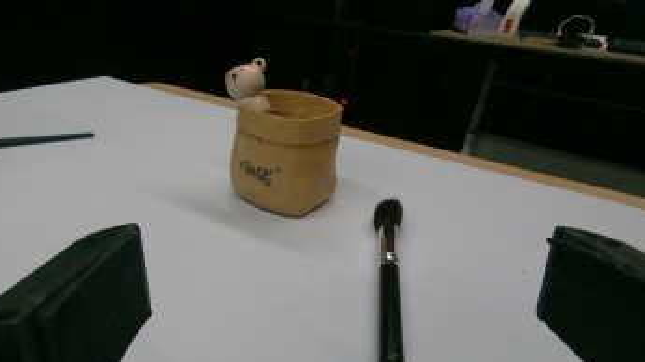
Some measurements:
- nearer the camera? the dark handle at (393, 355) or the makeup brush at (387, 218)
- The dark handle.
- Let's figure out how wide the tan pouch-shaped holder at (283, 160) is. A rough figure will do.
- Looks like 8 centimeters.
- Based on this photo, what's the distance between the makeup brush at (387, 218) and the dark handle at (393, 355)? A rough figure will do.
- It's about 12 centimeters.
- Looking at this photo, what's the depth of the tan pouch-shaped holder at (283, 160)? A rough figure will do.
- The depth is 28 centimeters.
